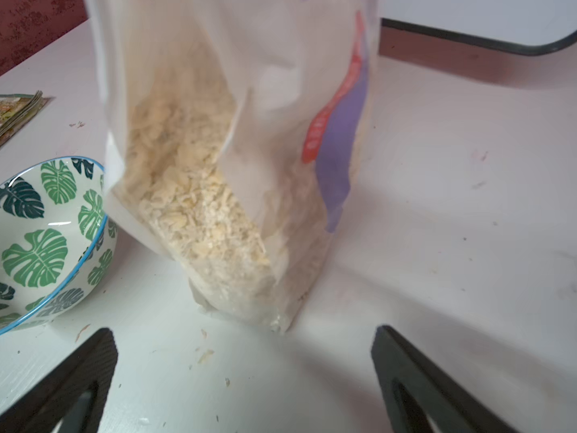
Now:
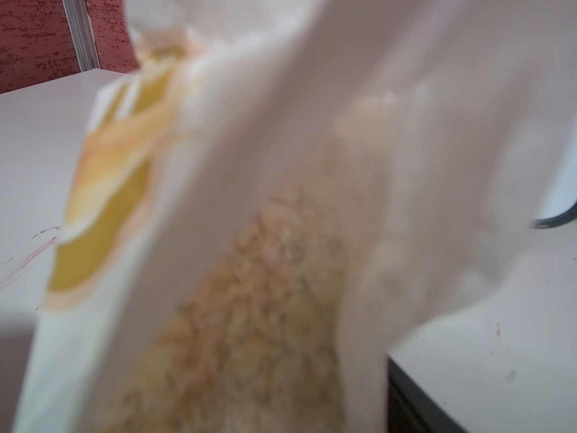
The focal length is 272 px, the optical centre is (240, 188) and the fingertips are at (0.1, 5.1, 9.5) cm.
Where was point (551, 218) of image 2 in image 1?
[563, 39]
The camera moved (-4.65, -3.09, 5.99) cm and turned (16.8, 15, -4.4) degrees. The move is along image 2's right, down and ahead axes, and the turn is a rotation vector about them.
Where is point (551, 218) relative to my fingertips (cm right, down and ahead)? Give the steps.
In image 1: (563, 39)
Lens distortion: small
Without the rotation = (563, 39) rotated by (-16.8, -15, 4.4) degrees = (418, 166)
Disparity in x = 418 − 551 = -133 px
Pixels from centre = 418 − 240 = 178 px
Depth = (focal length × move right − pixels from centre × move ahead) / disparity = (272 × (-4.65) − 178 × 5.99) / (-133) = (-1264.8 − 1066.22) / (-133) = -2331.02 / (-133) = 17.5 cm
Right of the camera ≈ 20.1 cm
Down from the camera ≈ 1.8 cm
From the fingertips = (right, down, depth) − fingertips = (20.1, 1.8, 17.5) − (0.1, 5.1, 9.5) = (20.0, -3.3, 8.0) cm
Would closing now pinch that exact spot? no
